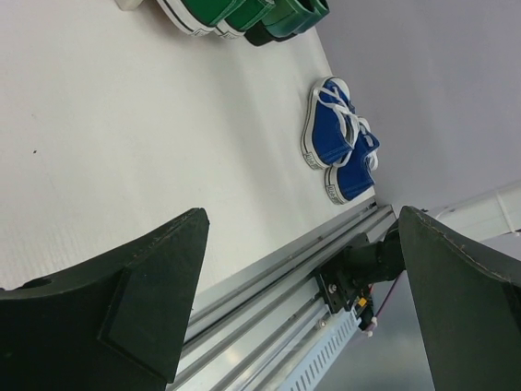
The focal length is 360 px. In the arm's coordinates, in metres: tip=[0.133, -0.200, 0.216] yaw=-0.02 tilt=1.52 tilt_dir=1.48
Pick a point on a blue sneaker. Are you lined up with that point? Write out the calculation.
Blue sneaker: pixel (330, 130)
Spot straight below the gripper: (66, 296)
Offset right in the image ~ 0.275 m
Offset up in the image ~ 0.323 m
Image right, in the arm's axes = (cos(yaw), sin(yaw)) = (cos(-0.02), sin(-0.02)) = (1.000, -0.020)
Image up, in the arm's axes = (-sin(yaw), cos(yaw)) = (0.020, 1.000)
Move = offset right * image right + offset up * image up = 0.275 * (1.000, -0.020) + 0.323 * (0.020, 1.000) = (0.281, 0.318) m
New position = tip + move = (0.133, -0.200) + (0.281, 0.318) = (0.414, 0.118) m
Distance to move = sqrt(0.281**2 + 0.318**2) = 0.424 m
Lined up (within 0.02 m)? 0.424 >= 0.02, so no
